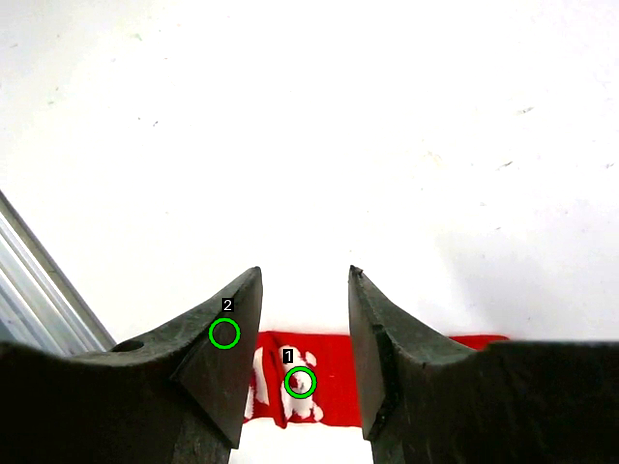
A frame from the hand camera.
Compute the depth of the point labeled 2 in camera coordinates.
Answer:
About 9.4 centimeters
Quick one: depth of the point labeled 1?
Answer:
About 31.6 centimeters
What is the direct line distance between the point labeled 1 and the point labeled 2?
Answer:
About 24.4 centimeters
